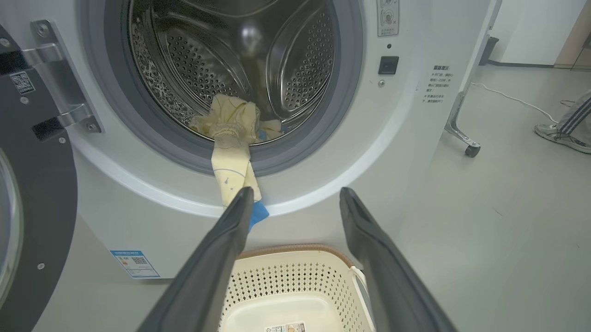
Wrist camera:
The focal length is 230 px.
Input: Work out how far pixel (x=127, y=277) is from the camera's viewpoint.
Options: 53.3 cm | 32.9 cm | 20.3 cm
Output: 53.3 cm
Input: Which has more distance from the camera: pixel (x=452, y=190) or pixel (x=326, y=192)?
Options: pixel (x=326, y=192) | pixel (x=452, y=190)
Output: pixel (x=452, y=190)
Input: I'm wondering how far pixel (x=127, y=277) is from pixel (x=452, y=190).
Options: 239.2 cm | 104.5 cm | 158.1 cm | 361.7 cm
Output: 104.5 cm
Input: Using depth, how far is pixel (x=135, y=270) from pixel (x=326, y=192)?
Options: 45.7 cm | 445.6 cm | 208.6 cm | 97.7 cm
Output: 45.7 cm
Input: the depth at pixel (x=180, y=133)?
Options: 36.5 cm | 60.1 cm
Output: 36.5 cm
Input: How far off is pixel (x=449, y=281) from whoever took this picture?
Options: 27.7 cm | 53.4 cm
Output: 53.4 cm
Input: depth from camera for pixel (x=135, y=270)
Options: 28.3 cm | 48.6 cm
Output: 48.6 cm
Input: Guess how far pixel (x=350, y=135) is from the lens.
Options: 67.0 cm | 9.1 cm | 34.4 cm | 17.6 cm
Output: 34.4 cm
